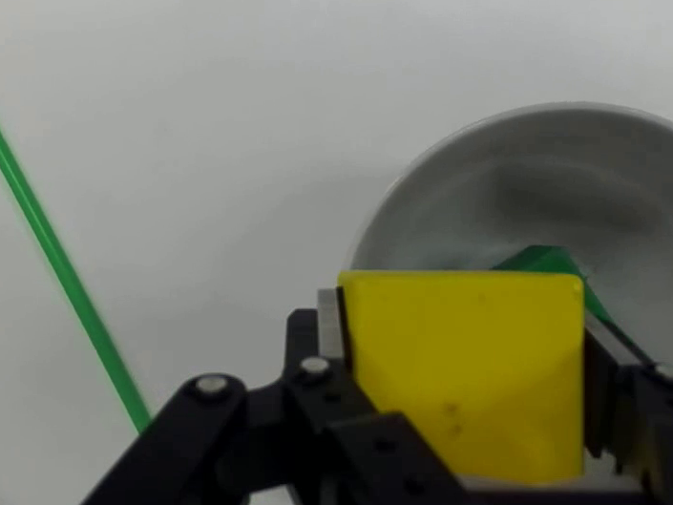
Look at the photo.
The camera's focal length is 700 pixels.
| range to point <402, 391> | 6.0 in |
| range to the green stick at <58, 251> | 12.9 in |
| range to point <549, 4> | 11.9 in |
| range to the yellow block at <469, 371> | 6.0 in |
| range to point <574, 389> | 5.8 in |
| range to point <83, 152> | 12.8 in |
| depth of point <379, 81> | 12.2 in |
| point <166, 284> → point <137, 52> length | 4.2 in |
